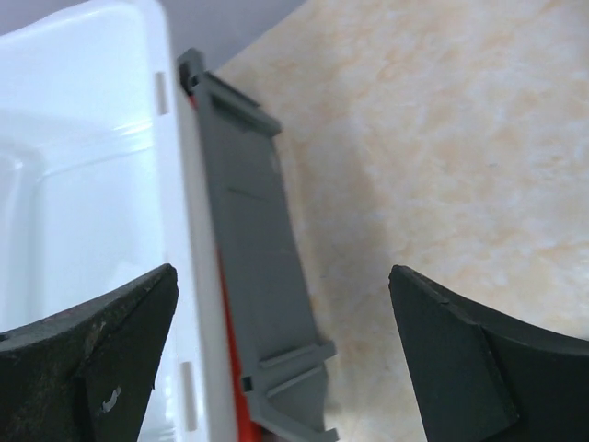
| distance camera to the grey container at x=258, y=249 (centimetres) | 40.4 |
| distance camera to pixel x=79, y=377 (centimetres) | 7.9 |
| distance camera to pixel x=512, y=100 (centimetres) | 38.1 |
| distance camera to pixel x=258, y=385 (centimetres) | 31.9 |
